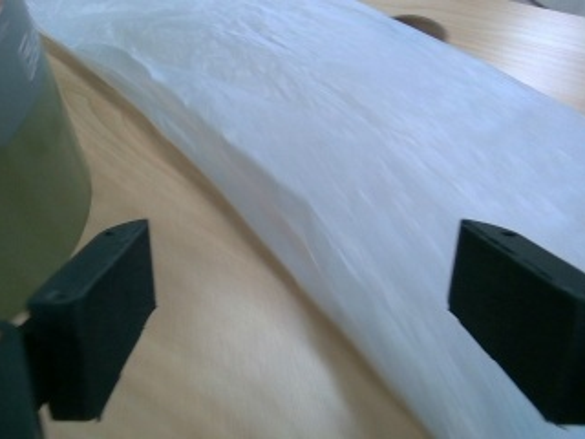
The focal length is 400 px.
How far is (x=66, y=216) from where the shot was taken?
6.87 inches

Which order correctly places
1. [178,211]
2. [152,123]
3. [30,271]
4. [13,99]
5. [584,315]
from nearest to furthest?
[584,315] < [13,99] < [30,271] < [178,211] < [152,123]

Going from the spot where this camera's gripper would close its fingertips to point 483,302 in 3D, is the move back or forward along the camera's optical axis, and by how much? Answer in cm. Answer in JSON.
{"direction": "back", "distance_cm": 2.3}

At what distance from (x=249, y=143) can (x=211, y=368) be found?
12.6cm

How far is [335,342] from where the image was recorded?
164 millimetres

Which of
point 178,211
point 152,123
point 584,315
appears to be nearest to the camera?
point 584,315

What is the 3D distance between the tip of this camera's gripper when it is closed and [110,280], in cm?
5.3

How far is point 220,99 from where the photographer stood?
25.0 cm

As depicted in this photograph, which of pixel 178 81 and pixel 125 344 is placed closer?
pixel 125 344

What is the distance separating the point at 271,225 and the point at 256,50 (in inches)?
6.05

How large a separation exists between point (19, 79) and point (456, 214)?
196 mm

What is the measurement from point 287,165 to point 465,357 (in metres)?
0.124

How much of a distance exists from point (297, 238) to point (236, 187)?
4.5cm

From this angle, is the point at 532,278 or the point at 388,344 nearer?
the point at 532,278

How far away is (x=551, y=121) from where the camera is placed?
247 millimetres

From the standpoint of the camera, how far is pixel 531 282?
0.077 m

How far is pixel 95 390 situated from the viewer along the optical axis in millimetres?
67

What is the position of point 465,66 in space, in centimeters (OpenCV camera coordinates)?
(11.8, -10.5, 28.0)

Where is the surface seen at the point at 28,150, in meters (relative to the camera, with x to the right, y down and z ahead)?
(-0.100, -0.026, 0.143)

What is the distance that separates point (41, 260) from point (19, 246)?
16mm

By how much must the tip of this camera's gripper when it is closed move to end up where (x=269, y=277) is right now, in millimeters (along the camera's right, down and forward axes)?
(-12, 20, 67)

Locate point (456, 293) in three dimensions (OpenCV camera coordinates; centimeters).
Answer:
(4.0, 1.8, 10.0)

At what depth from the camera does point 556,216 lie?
0.668 ft

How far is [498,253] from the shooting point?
85 millimetres

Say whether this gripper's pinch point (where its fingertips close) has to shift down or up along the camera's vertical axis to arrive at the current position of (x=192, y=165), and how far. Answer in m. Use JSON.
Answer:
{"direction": "up", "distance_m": 0.036}

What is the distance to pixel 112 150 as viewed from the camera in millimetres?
221
